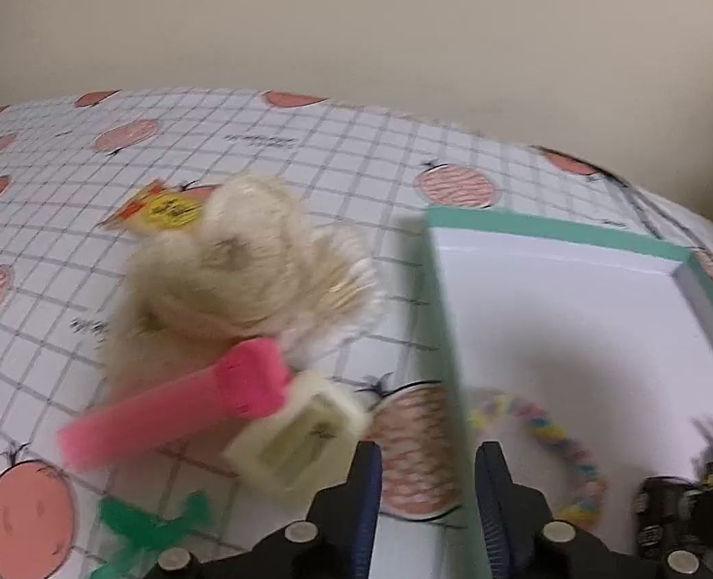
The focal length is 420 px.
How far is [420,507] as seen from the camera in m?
0.152

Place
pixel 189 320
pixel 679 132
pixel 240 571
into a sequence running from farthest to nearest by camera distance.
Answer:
pixel 679 132, pixel 189 320, pixel 240 571

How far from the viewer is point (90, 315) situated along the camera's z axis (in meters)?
0.208

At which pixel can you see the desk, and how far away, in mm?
(305, 152), 330 mm

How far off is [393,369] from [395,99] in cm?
34.2

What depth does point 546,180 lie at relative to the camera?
34.3cm

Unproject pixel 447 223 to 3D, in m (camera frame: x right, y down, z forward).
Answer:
(0.053, -0.040, 0.245)

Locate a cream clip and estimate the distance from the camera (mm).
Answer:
(298, 442), 145 mm

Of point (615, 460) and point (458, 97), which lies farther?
point (458, 97)

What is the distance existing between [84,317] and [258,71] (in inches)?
13.80

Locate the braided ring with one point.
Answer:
(553, 445)

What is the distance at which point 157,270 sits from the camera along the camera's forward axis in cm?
16.3

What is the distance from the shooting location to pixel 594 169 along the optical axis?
0.376 metres

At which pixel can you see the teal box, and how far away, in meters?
(570,231), 0.251 meters

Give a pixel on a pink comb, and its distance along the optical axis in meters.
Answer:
[182,408], 0.138 meters

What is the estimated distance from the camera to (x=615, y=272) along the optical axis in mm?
261

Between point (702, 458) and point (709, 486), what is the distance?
0.023 metres

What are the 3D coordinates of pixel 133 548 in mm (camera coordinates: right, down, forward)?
(-95, 97, 127)

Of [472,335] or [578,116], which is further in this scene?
[578,116]

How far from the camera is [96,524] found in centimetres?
13.3

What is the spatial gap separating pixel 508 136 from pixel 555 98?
0.072m

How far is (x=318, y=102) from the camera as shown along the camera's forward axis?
1.317 ft
